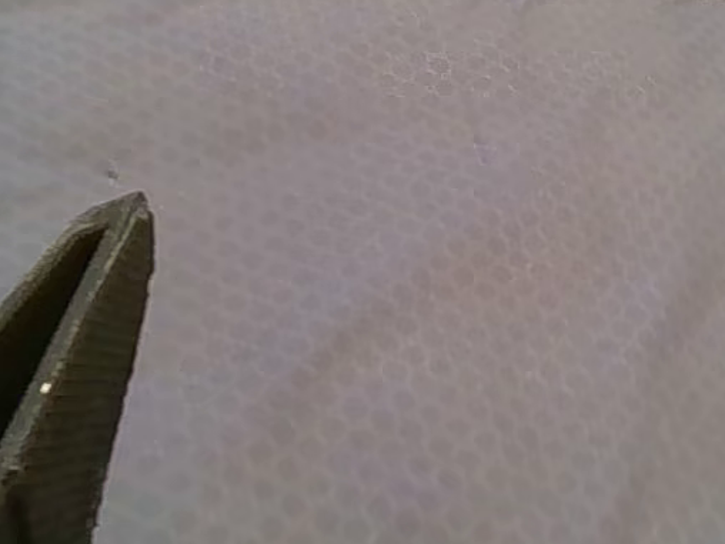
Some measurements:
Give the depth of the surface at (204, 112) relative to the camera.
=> The camera is separated from the surface at (204, 112) by 0.253m.
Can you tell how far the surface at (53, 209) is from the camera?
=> The z-distance from the camera to the surface at (53, 209) is 0.225m.
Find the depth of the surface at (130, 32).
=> From where the picture was taken, the surface at (130, 32) is about 0.266m away.
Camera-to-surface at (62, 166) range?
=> Relative to the camera, the surface at (62, 166) sits at a depth of 0.234m.
